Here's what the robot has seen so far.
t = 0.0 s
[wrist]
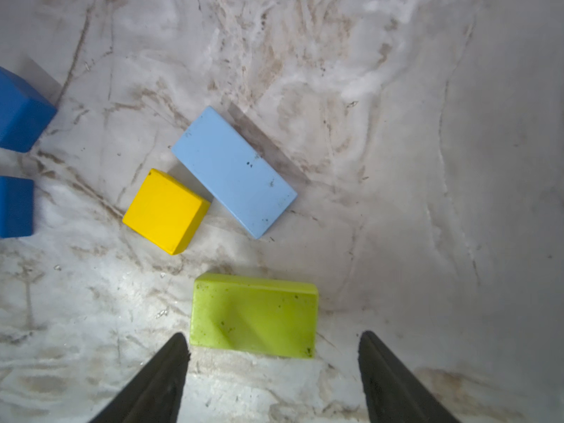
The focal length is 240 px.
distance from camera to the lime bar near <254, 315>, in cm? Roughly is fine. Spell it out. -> eleven centimetres
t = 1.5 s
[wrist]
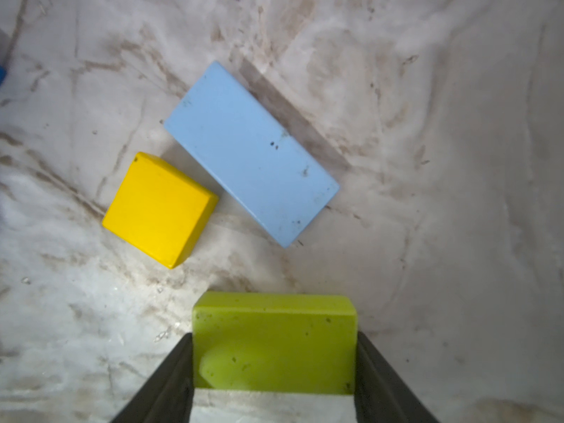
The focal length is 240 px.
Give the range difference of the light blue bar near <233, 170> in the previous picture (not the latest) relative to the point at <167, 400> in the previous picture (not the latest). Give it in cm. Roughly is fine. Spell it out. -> four centimetres
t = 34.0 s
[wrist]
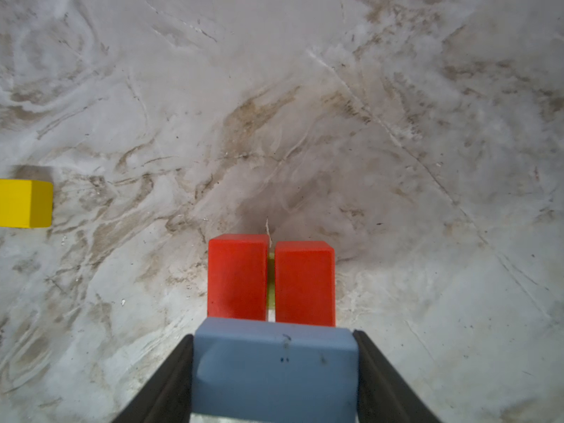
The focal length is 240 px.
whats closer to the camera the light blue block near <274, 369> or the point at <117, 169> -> the light blue block near <274, 369>
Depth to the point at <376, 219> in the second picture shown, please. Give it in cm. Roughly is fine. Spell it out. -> ten centimetres
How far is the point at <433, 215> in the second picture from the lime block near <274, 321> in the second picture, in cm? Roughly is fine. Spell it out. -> seven centimetres
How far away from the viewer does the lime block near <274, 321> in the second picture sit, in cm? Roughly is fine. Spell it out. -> nine centimetres
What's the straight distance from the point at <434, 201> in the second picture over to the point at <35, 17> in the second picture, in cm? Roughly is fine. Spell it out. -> eighteen centimetres
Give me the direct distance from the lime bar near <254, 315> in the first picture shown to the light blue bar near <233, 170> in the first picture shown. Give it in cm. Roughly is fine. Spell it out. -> seven centimetres
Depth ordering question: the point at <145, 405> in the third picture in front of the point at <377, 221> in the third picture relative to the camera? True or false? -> true
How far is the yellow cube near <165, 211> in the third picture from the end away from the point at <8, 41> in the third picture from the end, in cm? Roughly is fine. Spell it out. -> fourteen centimetres
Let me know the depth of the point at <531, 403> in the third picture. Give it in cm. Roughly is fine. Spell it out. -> sixteen centimetres
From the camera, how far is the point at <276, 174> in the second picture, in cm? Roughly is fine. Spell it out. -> eight centimetres
